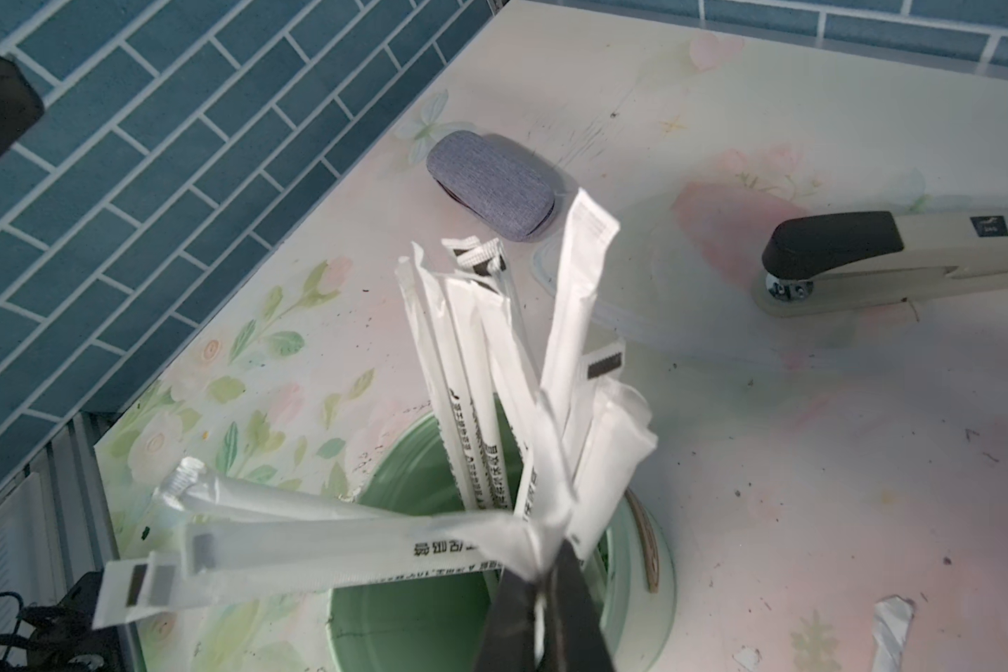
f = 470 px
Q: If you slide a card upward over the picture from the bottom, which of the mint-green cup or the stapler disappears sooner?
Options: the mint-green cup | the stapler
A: the mint-green cup
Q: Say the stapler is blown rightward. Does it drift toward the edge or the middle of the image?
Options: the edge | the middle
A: the edge
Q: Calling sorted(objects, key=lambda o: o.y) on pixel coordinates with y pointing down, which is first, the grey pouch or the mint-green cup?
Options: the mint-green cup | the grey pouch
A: the grey pouch
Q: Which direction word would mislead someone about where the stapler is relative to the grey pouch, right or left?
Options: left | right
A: left
